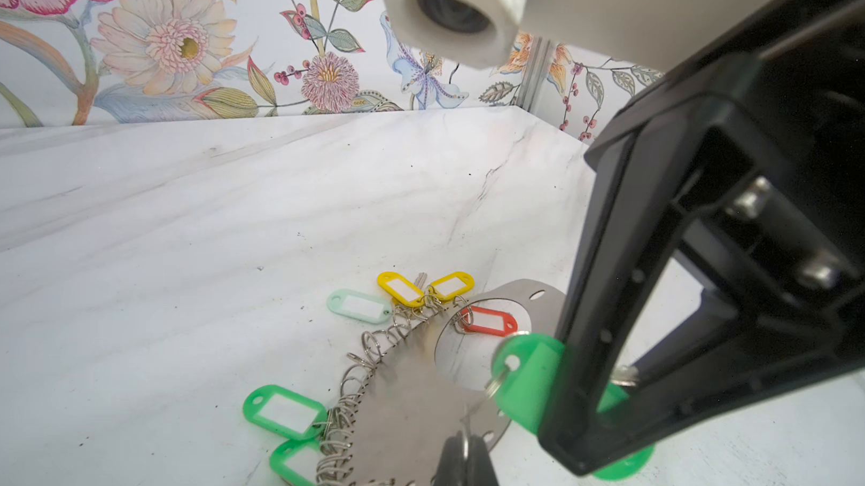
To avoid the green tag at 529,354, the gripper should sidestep left.
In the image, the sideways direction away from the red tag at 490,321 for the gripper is left.
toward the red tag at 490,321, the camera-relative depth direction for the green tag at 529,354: farther
